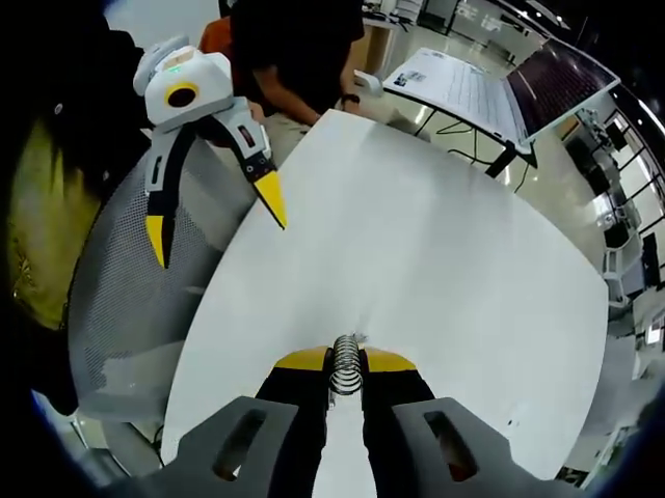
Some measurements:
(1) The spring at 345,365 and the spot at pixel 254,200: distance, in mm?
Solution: 312 millimetres
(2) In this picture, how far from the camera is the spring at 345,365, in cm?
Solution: 10 centimetres
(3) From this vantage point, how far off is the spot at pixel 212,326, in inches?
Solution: 10 inches
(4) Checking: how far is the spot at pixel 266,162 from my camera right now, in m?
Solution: 0.16 metres
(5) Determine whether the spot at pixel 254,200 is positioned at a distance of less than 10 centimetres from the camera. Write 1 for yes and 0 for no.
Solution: 0
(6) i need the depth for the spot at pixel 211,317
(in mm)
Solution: 265 millimetres
